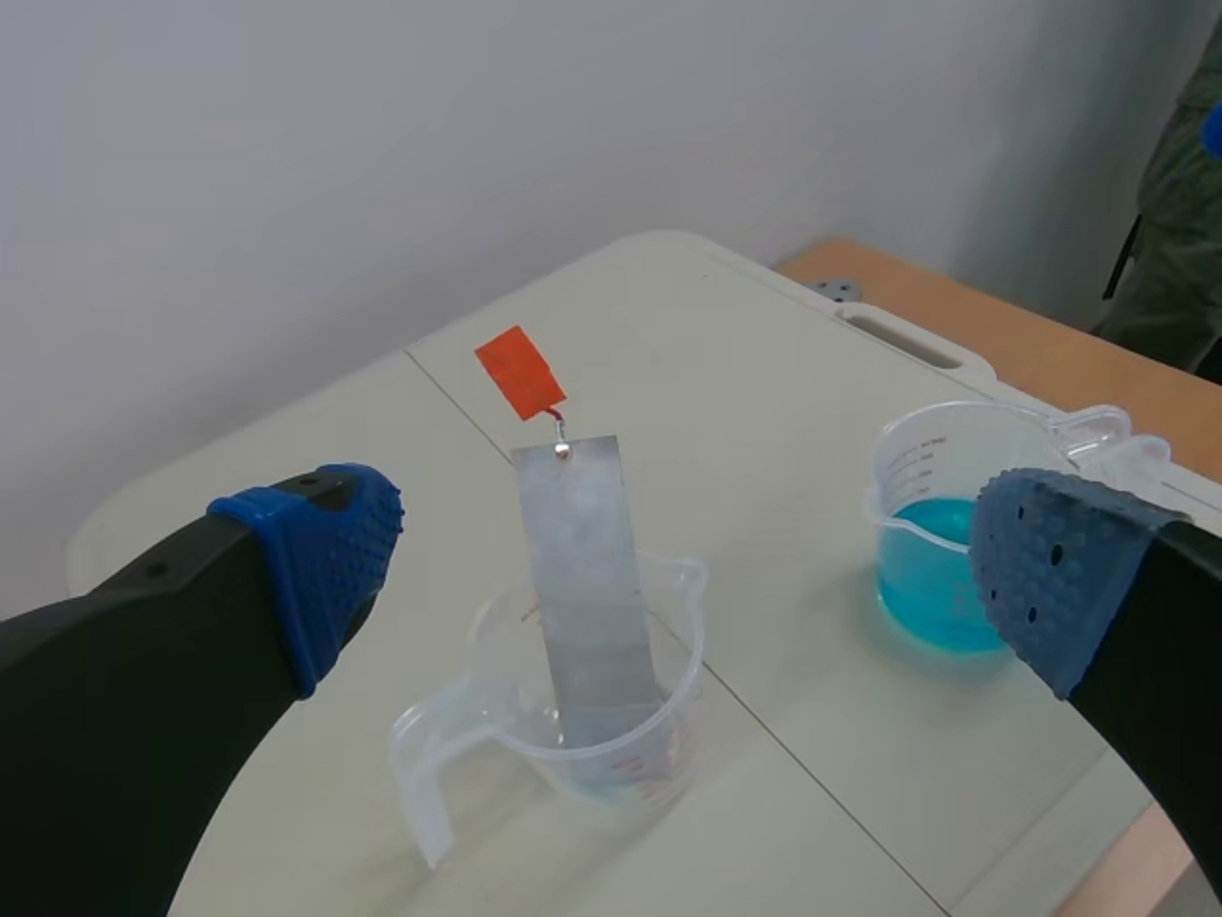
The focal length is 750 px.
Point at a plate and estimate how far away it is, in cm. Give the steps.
Pixel: (594, 595)
Endpoints: (537, 600), (641, 581)
Apparent size = √((641 - 537)² + (600 - 581)²) = 106 px
Real size ≈ 4.4 cm
Depth = focal length · real size / apparent size = 750 · 4.4 / 106 = 31.1 cm
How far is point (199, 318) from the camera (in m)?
0.64
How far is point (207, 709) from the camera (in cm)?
7.9
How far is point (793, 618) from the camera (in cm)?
38.2
